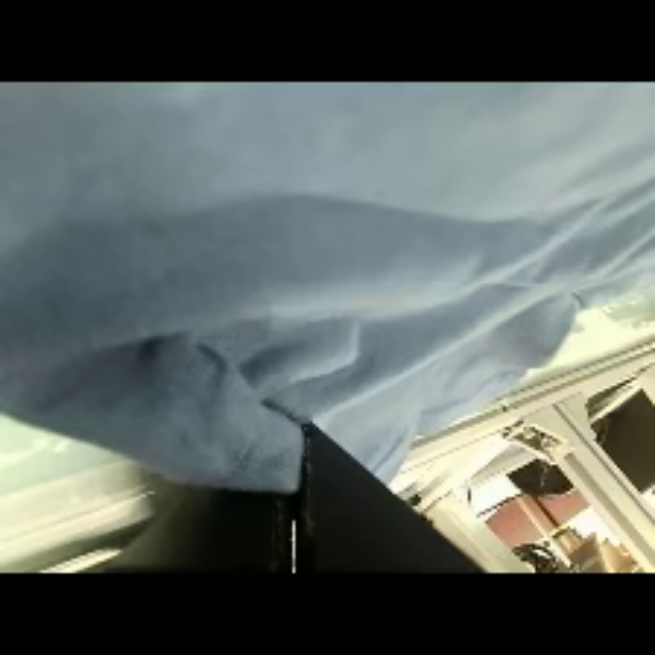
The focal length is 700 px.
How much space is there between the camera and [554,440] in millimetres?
498
